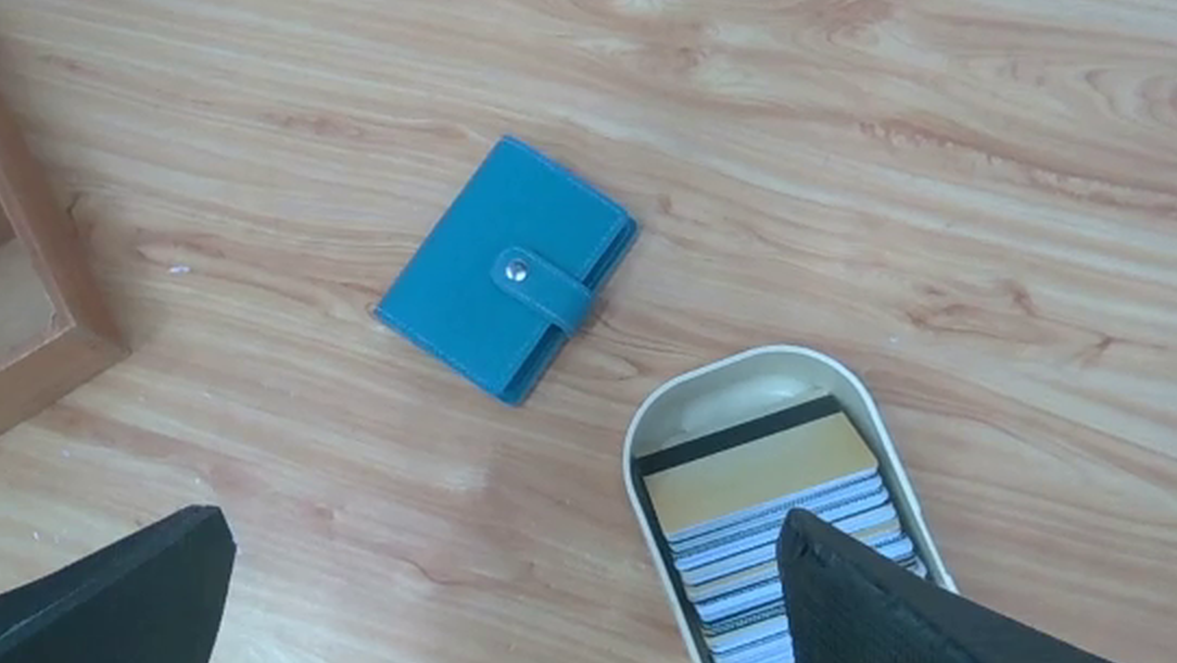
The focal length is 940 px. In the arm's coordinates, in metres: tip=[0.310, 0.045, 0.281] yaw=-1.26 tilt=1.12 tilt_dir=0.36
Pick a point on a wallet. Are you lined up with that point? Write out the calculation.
Wallet: at (489, 296)
Going straight down, the gripper lands at: (578, 603)
Gap right in the image ≈ -0.037 m
Gap up in the image ≈ 0.132 m
Image right, in the arm's axes = (cos(yaw), sin(yaw)) = (cos(-1.26), sin(-1.26)) = (0.306, -0.952)
Image up, in the arm's axes = (-sin(yaw), cos(yaw)) = (0.952, 0.306)
Move = gap right × image right + gap up × image up = -0.037 × (0.306, -0.952) + 0.132 × (0.952, 0.306) = (0.114, 0.076) m
New position = tip + move = (0.310, 0.045) + (0.114, 0.076) = (0.424, 0.121) m
Length of the move = √(0.114² + 0.076²) = 0.137 m
Lined up (within 0.02 m)? 0.137 ≥ 0.02, so no
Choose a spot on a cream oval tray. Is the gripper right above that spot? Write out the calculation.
Cream oval tray: at (771, 377)
Going straight down, the gripper lands at: (578, 603)
Gap right in the image ≈ 0.081 m
Gap up in the image ≈ 0.089 m
Image right, in the arm's axes = (cos(yaw), sin(yaw)) = (cos(-1.26), sin(-1.26)) = (0.306, -0.952)
Image up, in the arm's axes = (-sin(yaw), cos(yaw)) = (0.952, 0.306)
Move = gap right × image right + gap up × image up = 0.081 × (0.306, -0.952) + 0.089 × (0.952, 0.306) = (0.110, -0.050) m
New position = tip + move = (0.310, 0.045) + (0.110, -0.050) = (0.420, -0.005) m
Length of the move = √(0.110² + (-0.050)²) = 0.121 m
Lined up (within 0.02 m)? 0.121 ≥ 0.02, so no
